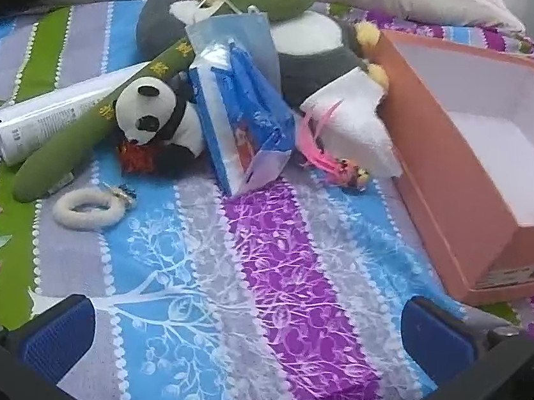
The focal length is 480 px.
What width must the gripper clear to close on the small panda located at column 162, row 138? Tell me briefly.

The small panda located at column 162, row 138: about 7.7 cm.

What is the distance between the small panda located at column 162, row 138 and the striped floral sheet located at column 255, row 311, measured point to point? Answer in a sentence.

It's about 19.0 cm.

